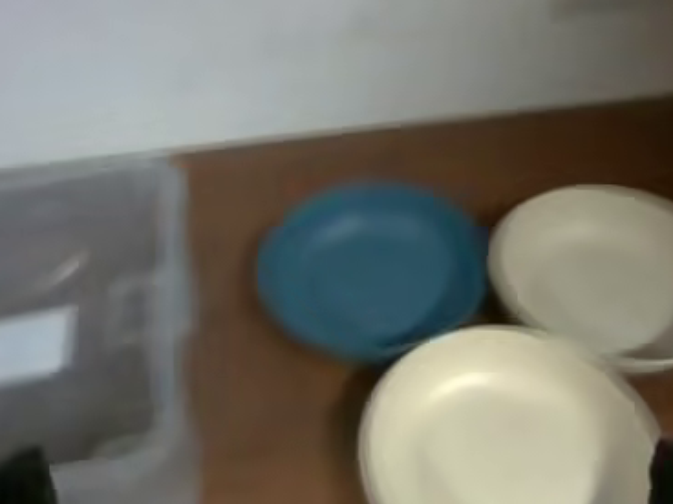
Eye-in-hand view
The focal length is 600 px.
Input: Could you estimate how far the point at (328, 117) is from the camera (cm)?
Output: 73.1 cm.
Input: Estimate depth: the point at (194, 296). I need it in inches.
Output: 22.5 in.
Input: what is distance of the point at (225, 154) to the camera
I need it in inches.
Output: 28.5 in.
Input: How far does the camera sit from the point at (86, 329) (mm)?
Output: 550 mm.
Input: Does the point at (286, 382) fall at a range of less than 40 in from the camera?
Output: Yes.
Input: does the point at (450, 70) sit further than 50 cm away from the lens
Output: Yes.
